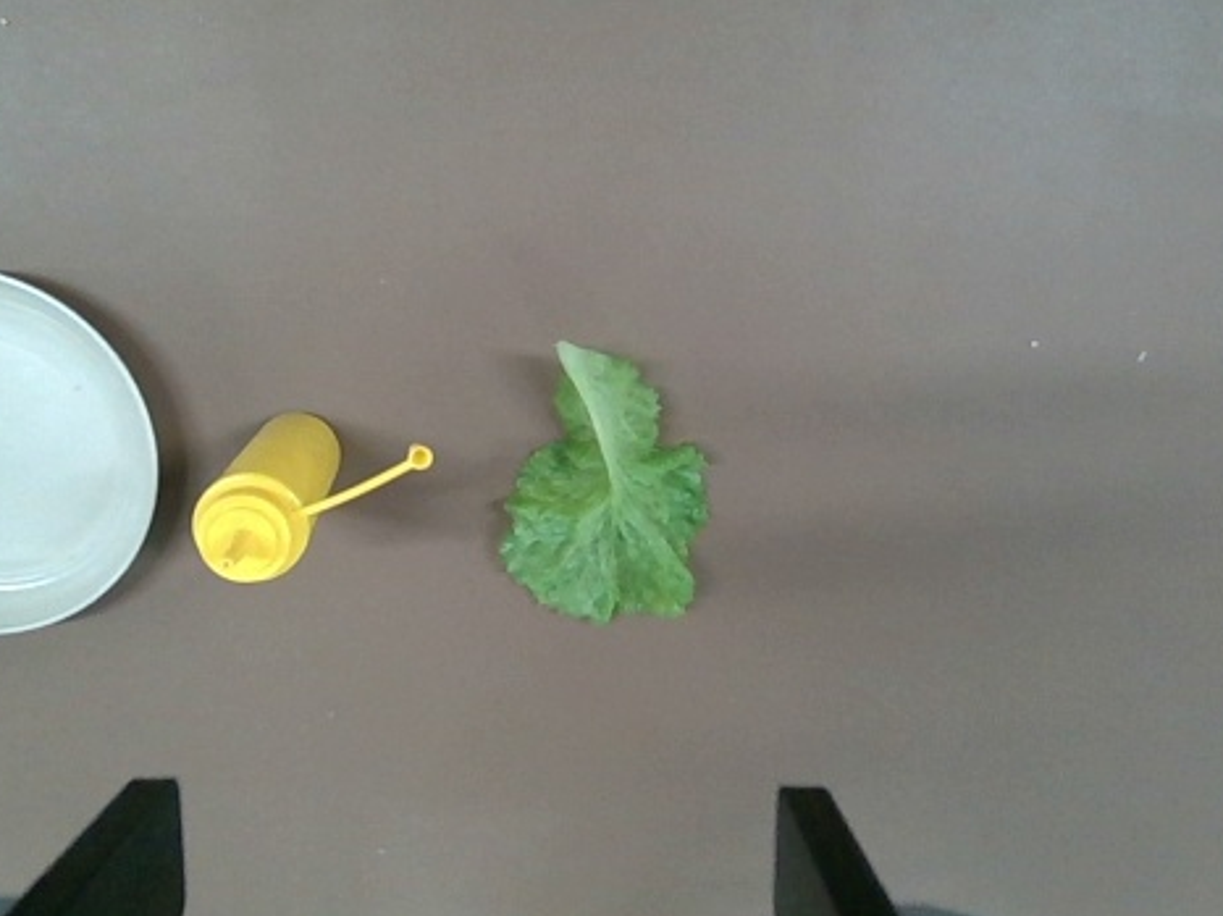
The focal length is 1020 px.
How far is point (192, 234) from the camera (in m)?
0.527
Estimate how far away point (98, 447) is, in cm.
54.1
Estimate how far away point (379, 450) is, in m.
0.560
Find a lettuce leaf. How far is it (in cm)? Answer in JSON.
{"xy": [610, 502], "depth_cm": 55.1}
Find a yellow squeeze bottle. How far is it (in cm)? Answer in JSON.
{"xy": [253, 515], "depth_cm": 41.1}
